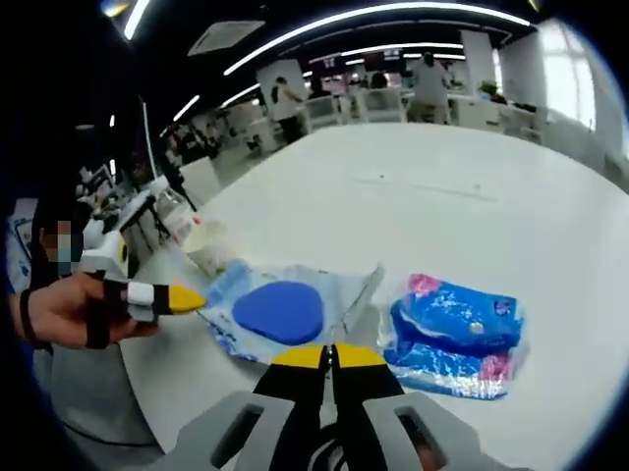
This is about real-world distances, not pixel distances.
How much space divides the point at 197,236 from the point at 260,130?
3.886 m

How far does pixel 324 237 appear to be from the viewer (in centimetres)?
30.7

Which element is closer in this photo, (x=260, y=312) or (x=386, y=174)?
(x=260, y=312)

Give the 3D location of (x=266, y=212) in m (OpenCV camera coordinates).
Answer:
(-0.118, -0.067, 0.414)

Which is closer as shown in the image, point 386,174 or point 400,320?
point 400,320

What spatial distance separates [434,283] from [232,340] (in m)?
0.219

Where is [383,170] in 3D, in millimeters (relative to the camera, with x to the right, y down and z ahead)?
(134, -168, 433)

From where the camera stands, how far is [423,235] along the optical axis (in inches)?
10.27

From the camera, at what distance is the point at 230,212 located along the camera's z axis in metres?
0.472

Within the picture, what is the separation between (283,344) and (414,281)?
0.467 ft

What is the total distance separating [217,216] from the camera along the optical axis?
48.0 centimetres

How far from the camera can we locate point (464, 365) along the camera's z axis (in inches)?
4.99

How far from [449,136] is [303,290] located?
700 millimetres

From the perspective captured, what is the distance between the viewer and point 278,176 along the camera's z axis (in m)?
0.564

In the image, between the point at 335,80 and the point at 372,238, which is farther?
the point at 335,80

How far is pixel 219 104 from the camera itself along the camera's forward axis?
11.918 feet

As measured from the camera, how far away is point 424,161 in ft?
1.404

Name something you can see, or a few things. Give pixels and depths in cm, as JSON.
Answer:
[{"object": "blue tissue pack", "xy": [457, 334], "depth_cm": 13.6}, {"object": "cup", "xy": [209, 257], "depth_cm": 23.9}, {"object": "table", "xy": [413, 147], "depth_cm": 50.9}]
